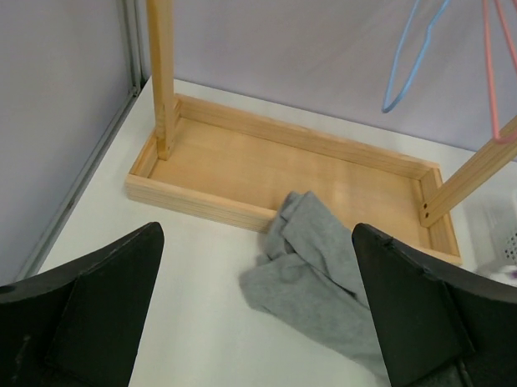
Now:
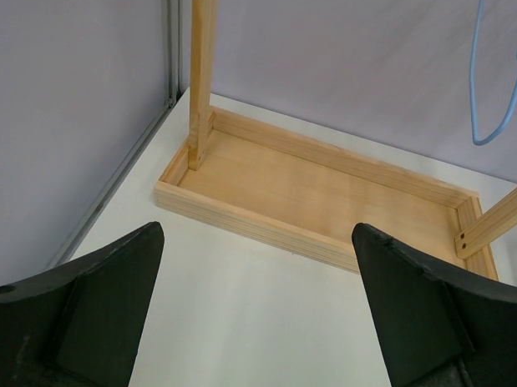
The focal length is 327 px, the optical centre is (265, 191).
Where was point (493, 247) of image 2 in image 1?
[452, 214]
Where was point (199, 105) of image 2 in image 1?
[163, 96]
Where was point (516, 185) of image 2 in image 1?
[473, 153]
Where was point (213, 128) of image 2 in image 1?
[180, 115]
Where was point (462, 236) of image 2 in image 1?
[425, 206]
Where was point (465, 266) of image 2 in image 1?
[429, 235]
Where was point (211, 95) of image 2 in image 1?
[176, 82]
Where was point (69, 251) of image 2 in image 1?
[44, 251]
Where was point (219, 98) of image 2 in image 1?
[184, 84]
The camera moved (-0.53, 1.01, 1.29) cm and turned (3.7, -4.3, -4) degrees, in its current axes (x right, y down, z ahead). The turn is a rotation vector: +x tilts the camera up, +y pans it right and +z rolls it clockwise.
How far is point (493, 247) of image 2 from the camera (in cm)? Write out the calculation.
Match in image 1: (452, 214)
Lens distortion: small
Without the rotation = (452, 214) rotated by (-3.7, 4.3, 4) degrees = (485, 252)
Shift in x = 485 - 493 = -8 px, too small to triangulate
Estimated depth ≈ 62.9 cm
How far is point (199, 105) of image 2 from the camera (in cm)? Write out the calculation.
Match in image 1: (163, 96)
Lens distortion: small
Without the rotation = (163, 96) rotated by (-3.7, 4.3, 4) degrees = (197, 114)
Shift in y = 114 - 105 = 9 px, too small to triangulate
Estimated depth ≈ 48.4 cm
